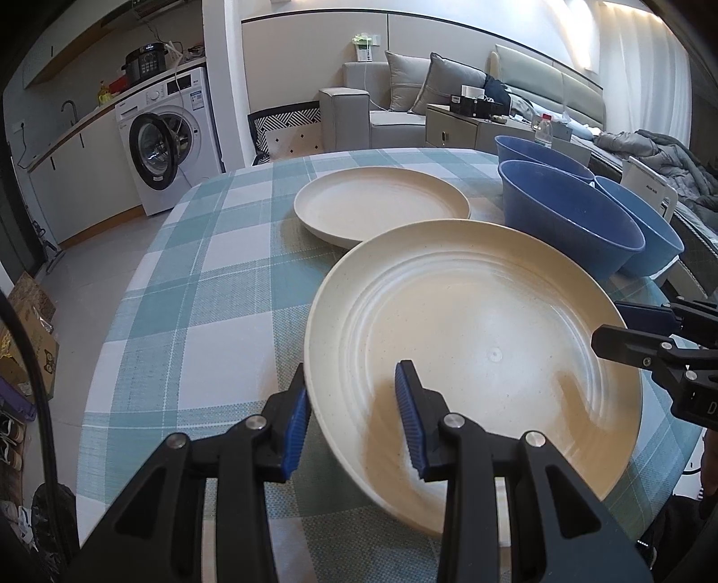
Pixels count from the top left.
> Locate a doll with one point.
not in frame
> Point to the washing machine.
[168, 144]
> What's the depth of the point at [275, 511] in this frame? Round it. Say it as you would aloud.
eleven centimetres
